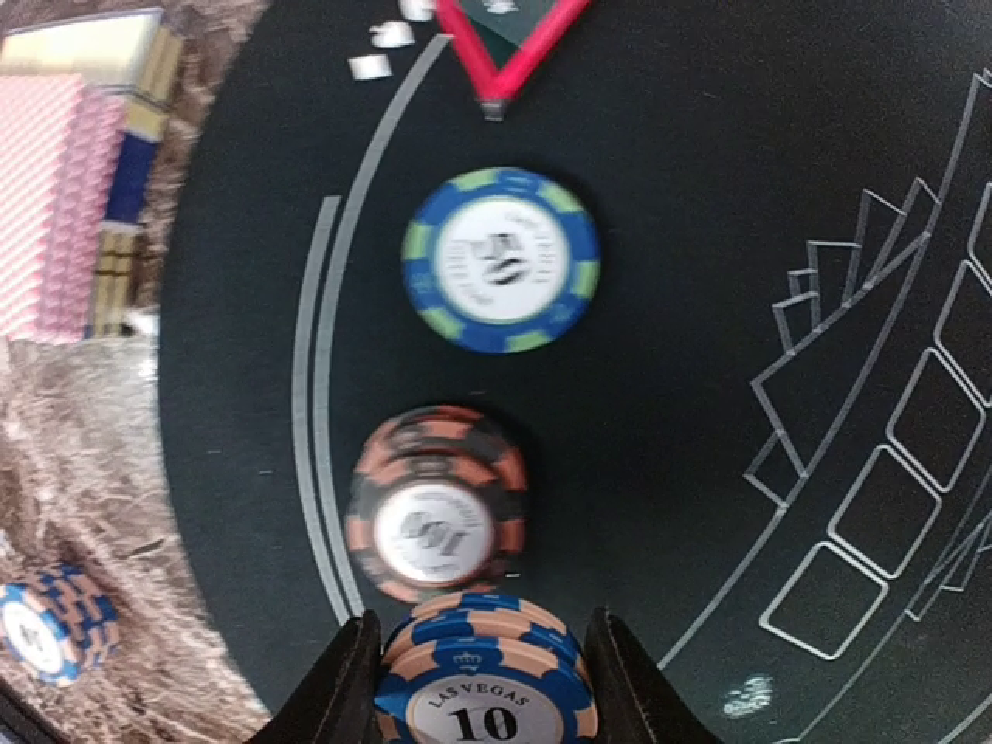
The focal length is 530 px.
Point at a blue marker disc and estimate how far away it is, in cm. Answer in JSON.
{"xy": [501, 247], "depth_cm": 11.0}
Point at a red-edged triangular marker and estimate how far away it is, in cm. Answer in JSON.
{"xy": [498, 86], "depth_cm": 11.6}
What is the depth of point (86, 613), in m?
0.127
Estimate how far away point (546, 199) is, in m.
0.108
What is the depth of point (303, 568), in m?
0.135
